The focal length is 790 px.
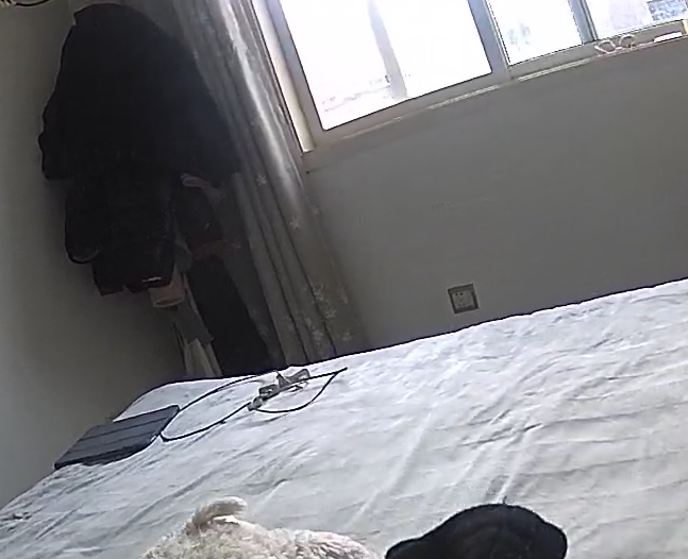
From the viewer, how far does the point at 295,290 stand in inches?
100.49

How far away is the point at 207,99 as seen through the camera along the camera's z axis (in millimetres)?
2477

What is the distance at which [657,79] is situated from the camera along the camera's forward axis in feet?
6.951

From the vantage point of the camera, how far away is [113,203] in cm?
236.7

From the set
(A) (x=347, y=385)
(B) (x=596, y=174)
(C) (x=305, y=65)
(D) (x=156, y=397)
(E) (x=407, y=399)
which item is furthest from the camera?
(C) (x=305, y=65)

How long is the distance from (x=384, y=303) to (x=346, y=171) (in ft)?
1.477

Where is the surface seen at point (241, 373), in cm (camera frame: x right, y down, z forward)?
(-34.5, 30.8, 264.6)

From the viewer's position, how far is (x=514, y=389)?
974 mm

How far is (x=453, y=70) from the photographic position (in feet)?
8.183

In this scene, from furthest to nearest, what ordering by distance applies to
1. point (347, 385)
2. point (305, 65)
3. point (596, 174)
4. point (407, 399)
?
point (305, 65) → point (596, 174) → point (347, 385) → point (407, 399)

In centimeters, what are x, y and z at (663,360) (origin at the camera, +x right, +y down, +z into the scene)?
(38.5, 9.0, 90.3)

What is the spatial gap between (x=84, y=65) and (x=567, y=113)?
1.537 meters

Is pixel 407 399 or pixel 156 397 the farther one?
pixel 156 397

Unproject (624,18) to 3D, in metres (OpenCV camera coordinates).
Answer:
(0.826, -0.846, 2.268)

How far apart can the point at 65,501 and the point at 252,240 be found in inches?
54.96

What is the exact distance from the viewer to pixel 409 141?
8.083 feet

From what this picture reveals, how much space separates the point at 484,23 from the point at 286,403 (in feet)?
5.137

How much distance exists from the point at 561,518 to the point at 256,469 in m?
0.526

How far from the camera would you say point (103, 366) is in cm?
245.0

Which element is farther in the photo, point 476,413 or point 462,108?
point 462,108

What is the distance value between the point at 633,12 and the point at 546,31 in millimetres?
280

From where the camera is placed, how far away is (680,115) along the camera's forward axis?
6.899 feet
